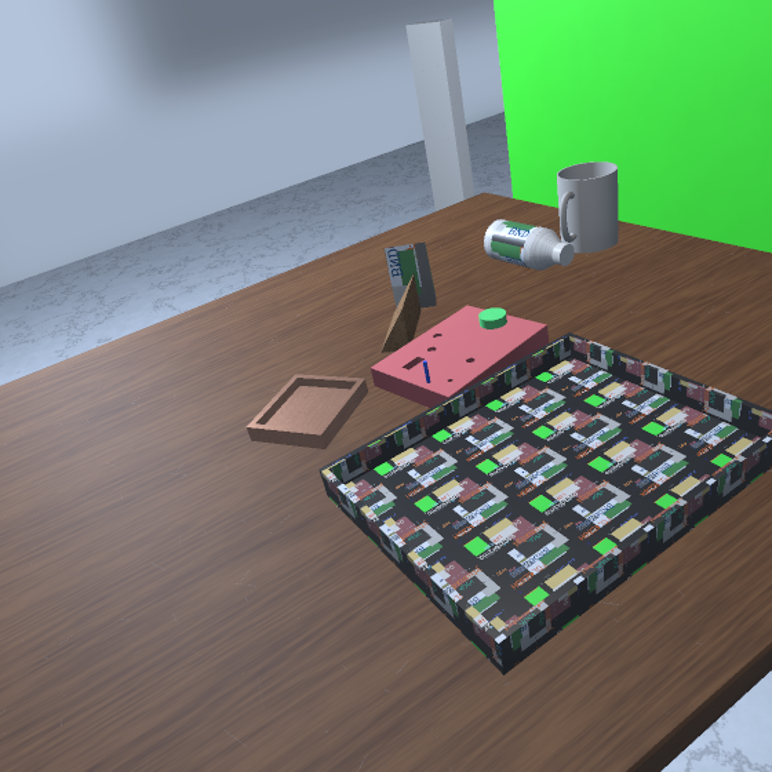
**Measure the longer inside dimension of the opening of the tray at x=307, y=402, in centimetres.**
9.2

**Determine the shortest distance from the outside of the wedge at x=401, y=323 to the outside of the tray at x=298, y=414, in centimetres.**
8.6

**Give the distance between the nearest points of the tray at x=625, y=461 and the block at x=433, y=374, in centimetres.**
1.1

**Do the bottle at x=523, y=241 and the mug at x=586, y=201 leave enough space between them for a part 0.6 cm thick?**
Yes.

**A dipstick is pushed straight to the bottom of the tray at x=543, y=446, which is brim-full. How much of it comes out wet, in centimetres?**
2.6

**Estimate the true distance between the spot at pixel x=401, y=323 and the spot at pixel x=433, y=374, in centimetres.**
11.4

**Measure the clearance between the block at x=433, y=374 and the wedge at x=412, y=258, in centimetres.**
7.8

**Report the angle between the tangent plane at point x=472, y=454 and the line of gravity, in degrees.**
90

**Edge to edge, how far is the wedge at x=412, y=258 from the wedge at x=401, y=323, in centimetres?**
0.8

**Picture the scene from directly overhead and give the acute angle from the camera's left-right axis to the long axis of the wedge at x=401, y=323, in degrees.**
80

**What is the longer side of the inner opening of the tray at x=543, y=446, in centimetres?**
30.3

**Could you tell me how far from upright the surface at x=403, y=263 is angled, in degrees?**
0

